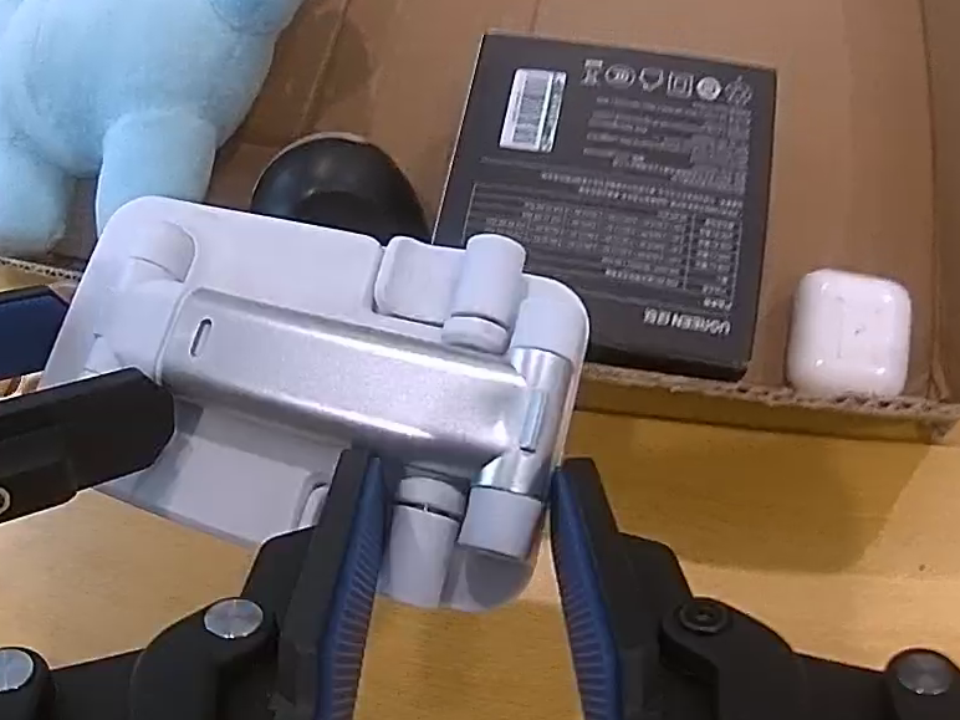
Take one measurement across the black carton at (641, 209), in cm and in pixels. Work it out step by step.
Actual size ≈ 9.8 cm
Edge pixels: (446, 183), (766, 226)
Size in the image = √((766 − 446)² + (226 − 183)²) = 323 px
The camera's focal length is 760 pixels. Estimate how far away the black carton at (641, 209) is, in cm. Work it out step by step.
Depth = focal length × actual size / size in the image = 760 × 9.8 / 323 = 23.1 cm
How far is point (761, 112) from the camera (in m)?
0.220
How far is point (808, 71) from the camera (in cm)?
26.9
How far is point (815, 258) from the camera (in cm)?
24.6
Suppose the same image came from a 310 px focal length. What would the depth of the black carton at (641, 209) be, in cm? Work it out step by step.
Depth = focal length × actual size / size in the image = 310 × 9.8 / 323 = 9.4 cm
